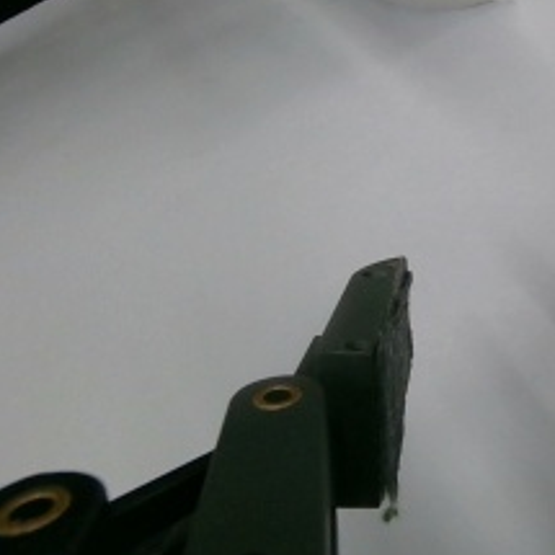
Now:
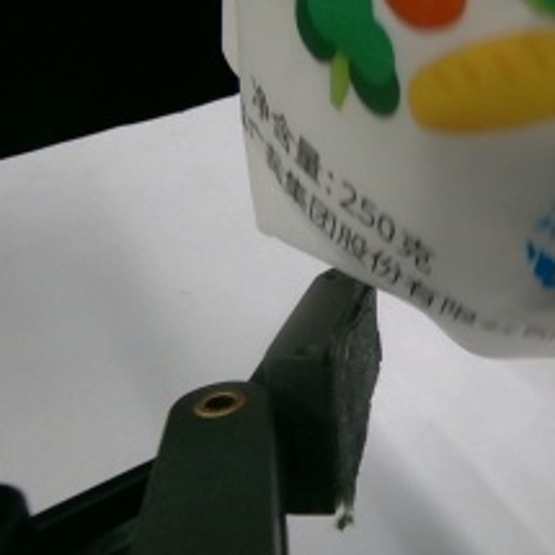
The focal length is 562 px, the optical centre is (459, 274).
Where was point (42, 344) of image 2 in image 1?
[105, 135]
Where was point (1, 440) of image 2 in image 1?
[90, 197]
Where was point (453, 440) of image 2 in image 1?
[390, 167]
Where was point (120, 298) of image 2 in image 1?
[153, 96]
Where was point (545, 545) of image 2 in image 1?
[445, 226]
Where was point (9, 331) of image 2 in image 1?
[81, 129]
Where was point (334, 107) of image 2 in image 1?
out of view
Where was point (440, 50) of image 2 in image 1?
out of view
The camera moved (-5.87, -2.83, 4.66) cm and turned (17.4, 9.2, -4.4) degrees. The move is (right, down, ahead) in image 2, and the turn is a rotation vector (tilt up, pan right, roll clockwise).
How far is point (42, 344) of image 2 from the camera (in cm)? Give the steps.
Same point in image 1: (105, 135)
Lens distortion: small
With the camera's turn undone = (105, 135) rotated by (-17.4, -9.2, 4.4) degrees = (-13, 270)
Shift in y = 270 - 344 = -74 px
Pixels from centre = 270 - 274 = -4 px
Depth = (focal length * move down - pixels from centre * move ahead) / shift = (562 * (-2.83) - (-4) * 4.66) / (-74) = (-1590.46 - (-18.64)) / (-74) = -1571.82 / (-74) = 21.2 cm
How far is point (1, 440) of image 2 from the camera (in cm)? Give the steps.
Same point in image 1: (90, 197)
Lens distortion: too large to triangulate
Depth by eye: about 17.2 cm
